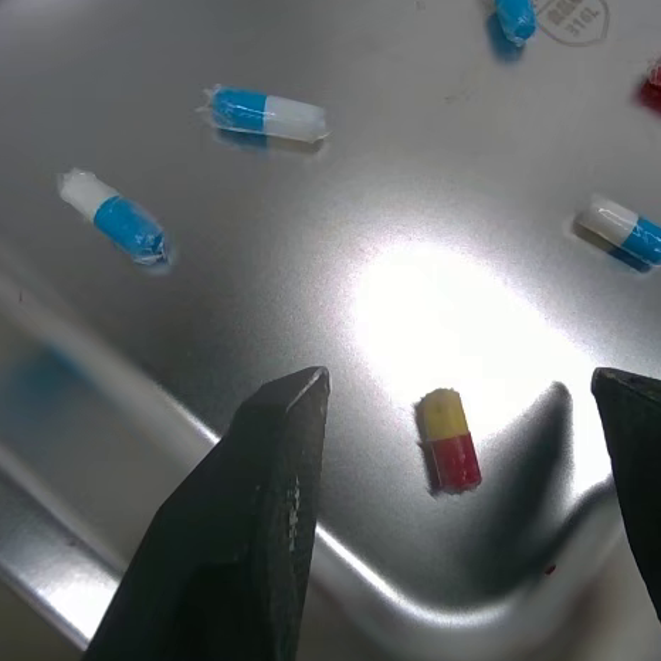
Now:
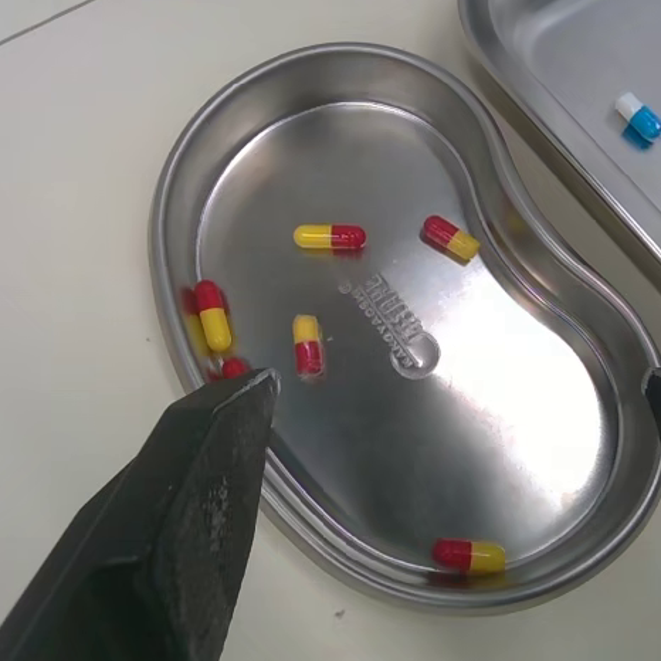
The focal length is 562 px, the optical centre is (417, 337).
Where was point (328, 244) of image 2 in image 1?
out of view
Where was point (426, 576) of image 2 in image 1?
out of view
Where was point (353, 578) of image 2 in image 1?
out of view
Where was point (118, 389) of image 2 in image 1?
out of view
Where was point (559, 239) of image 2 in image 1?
out of view
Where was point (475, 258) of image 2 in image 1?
out of view
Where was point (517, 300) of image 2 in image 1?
out of view
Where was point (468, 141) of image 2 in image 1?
out of view
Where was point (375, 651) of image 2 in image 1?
out of view
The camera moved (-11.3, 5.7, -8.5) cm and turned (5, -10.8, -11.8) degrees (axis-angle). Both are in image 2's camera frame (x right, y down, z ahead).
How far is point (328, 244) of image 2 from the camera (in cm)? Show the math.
Match in image 1: out of view, so can't triangulate
Depth: about 18.4 cm
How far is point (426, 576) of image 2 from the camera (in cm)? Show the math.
Match in image 1: out of view, so can't triangulate
Depth: about 14.7 cm
